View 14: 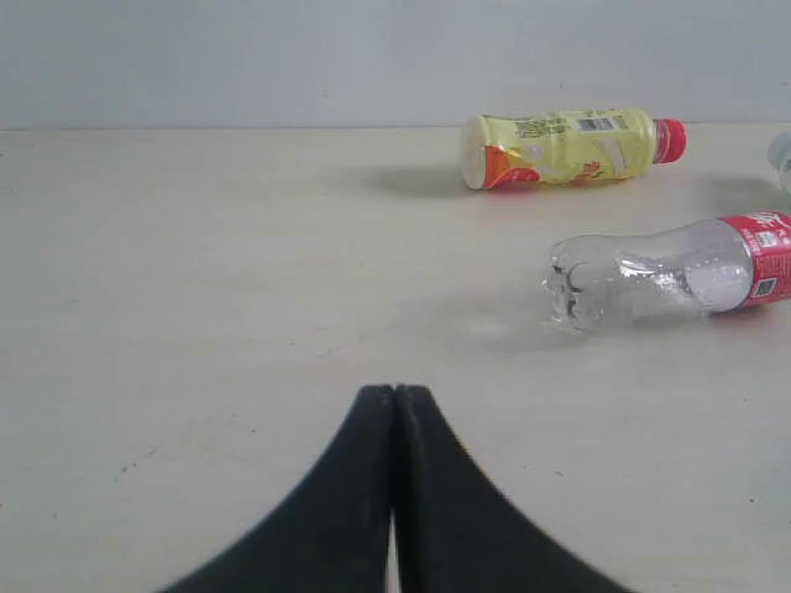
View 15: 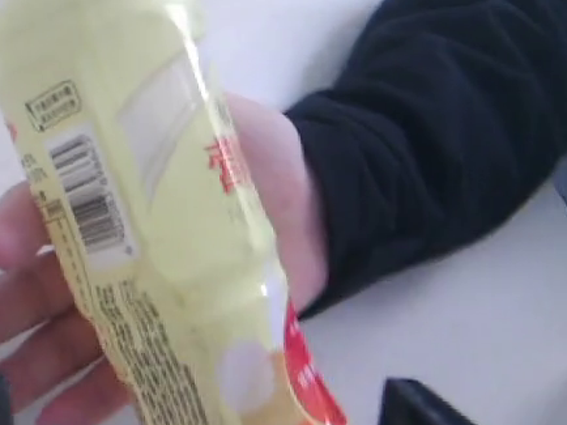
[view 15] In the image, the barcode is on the left.
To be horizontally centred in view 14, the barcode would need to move left.
